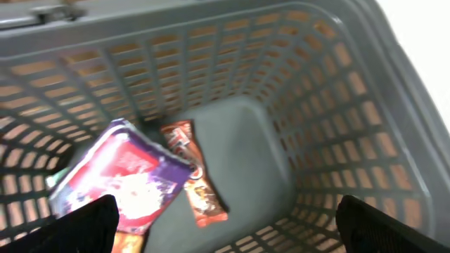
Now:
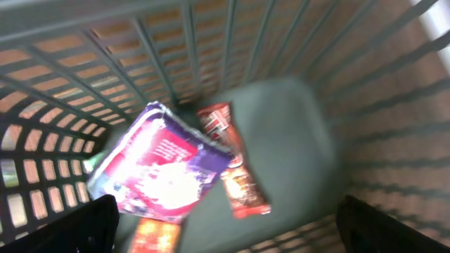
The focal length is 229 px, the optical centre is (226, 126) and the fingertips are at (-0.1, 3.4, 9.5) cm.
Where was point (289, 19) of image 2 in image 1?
[236, 49]
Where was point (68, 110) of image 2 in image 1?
[34, 127]
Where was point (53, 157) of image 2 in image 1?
[15, 172]
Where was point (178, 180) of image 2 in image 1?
[140, 191]
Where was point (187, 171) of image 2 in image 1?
[149, 182]
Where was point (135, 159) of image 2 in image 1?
[99, 170]
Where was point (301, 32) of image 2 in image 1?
[248, 59]
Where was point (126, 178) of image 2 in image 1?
[90, 188]
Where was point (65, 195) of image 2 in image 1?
[26, 210]
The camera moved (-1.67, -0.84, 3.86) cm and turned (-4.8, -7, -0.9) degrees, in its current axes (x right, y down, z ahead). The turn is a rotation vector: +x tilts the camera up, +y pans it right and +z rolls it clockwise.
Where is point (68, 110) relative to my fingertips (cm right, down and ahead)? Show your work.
Match in image 1: (34, 127)
Lens distortion: small
Corrected for the turn = (34, 127) rotated by (4.8, 7, 0.9) degrees = (77, 106)
Disparity in x = 77 - 68 = 9 px, too small to triangulate
Depth ≈ 24.5 cm
Right of the camera ≈ -17.1 cm
Down from the camera ≈ -1.7 cm
From the fingertips = (right, down, depth) - fingertips = (-17.1, -1.7, 24.5) - (-0.1, 3.4, 9.5) = (-17.0, -5.1, 15.0) cm
Between the fingers? no
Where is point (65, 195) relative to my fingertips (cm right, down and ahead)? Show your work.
Match in image 1: (26, 210)
Lens distortion: small
Corrected for the turn = (26, 210) rotated by (4.8, 7, 0.9) degrees = (74, 180)
Disparity in y = 180 - 195 = -15 px
Pixels from centre = 180 - 126 = 54 px
Depth = (focal length * move down - pixels from centre * move ahead) / disparity = (229 * (-0.84) - 54 * 3.86) / (-15) = (-192.36 - 208.44) / (-15) = -400.8 / (-15) = 26.7 cm
Right of the camera ≈ -19.0 cm
Down from the camera ≈ 8.2 cm
From the fingertips = (right, down, depth) - fingertips = (-19.0, 8.2, 26.7) - (-0.1, 3.4, 9.5) = (-18.9, 4.8, 17.2) cm
Between the fingers? no
